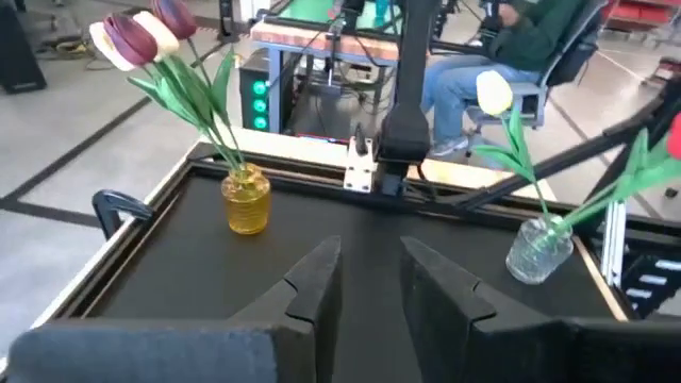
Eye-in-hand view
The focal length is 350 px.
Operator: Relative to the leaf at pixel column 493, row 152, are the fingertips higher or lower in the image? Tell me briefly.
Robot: In the image, the fingertips appear lower than the leaf at pixel column 493, row 152.
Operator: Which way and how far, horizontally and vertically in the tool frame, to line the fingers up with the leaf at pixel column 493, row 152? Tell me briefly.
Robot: Go 6.5 inches to the right and 1.4 inches down.
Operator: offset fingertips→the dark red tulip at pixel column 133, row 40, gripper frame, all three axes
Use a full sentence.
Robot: The fingertips will meet the dark red tulip at pixel column 133, row 40 after a gripper-frame move of 7.7 inches to the left, 3.2 inches up and 9.2 inches forward.
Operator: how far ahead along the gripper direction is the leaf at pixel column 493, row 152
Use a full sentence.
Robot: Moving straight along its axis, the tool tip reaches the level of the leaf at pixel column 493, row 152 after 11.7 inches.
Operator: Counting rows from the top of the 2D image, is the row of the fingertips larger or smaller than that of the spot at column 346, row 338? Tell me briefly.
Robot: The row number is smaller for the fingertips.
